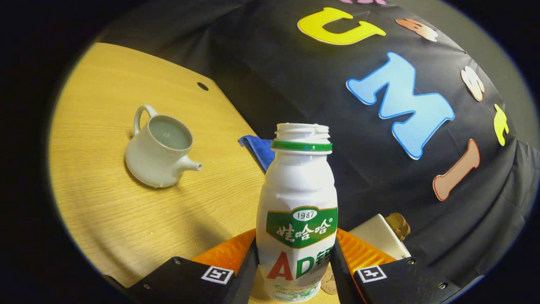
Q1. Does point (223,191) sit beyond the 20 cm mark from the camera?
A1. yes

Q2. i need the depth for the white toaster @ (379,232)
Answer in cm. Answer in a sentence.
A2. The image puts the white toaster @ (379,232) at a depth of 31.9 cm.

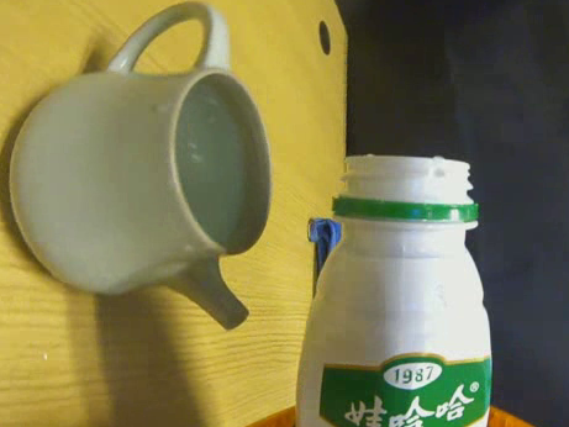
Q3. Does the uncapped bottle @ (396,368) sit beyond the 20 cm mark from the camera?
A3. no

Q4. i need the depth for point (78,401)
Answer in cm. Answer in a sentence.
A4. The image puts point (78,401) at a depth of 12.6 cm.

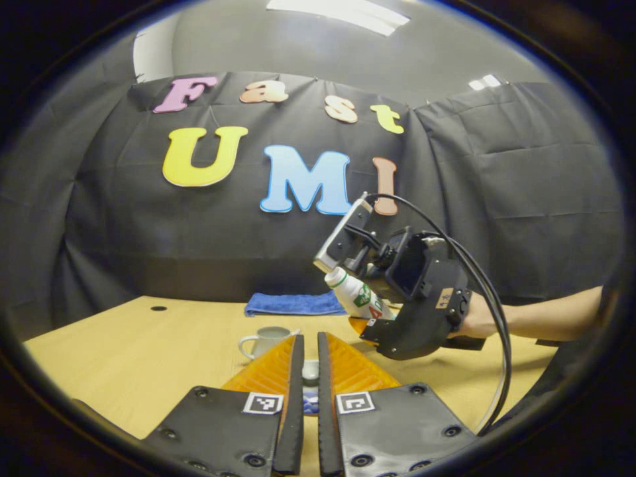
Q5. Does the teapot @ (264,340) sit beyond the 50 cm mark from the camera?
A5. no

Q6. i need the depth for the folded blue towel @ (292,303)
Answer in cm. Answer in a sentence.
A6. The image puts the folded blue towel @ (292,303) at a depth of 68.5 cm.

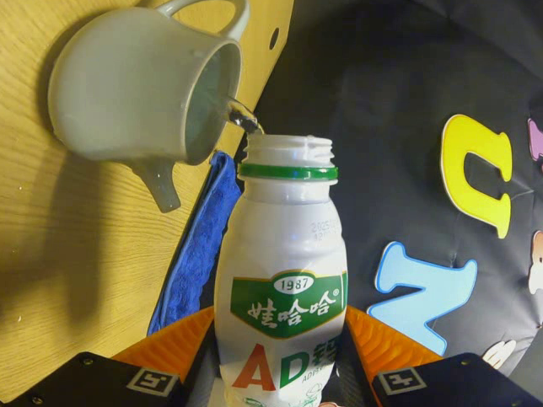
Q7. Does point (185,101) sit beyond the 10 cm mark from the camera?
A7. no

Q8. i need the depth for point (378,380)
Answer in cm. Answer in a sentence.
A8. The image puts point (378,380) at a depth of 6.3 cm.

